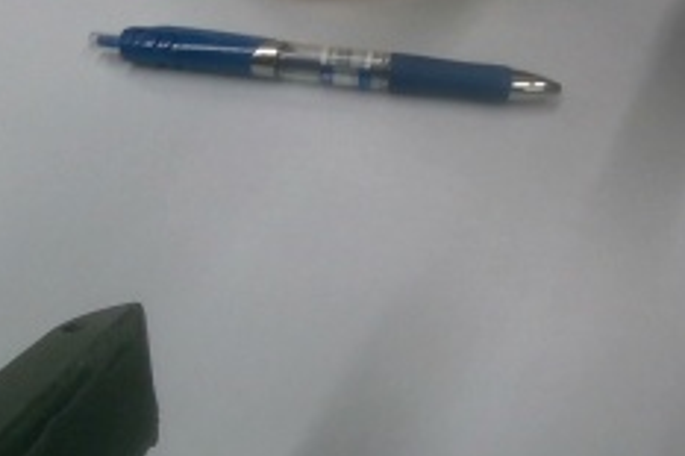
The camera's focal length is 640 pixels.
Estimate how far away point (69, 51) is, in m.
0.210
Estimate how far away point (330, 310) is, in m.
0.176
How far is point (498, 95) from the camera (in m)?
0.200
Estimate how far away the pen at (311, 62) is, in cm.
20.4
